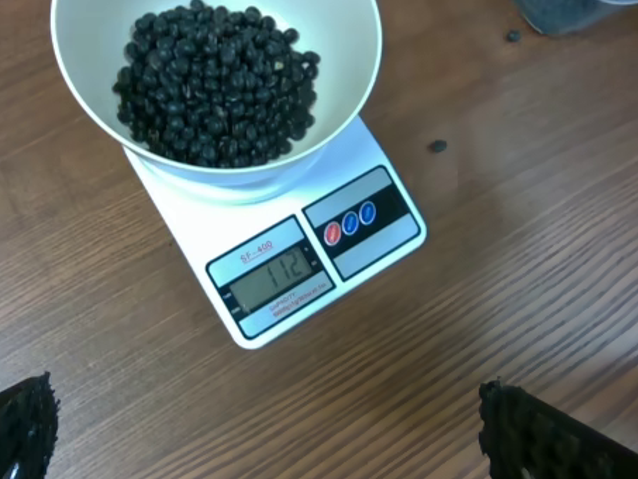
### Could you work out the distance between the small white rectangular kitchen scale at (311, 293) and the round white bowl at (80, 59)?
Approximately 18.8 centimeters

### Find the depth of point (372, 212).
Approximately 31.4 centimeters

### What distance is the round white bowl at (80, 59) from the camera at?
Approximately 22.6 centimeters

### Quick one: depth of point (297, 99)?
Approximately 28.9 centimeters

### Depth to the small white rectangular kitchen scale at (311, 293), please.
Approximately 29.7 centimeters

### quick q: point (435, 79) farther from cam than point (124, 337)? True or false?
True

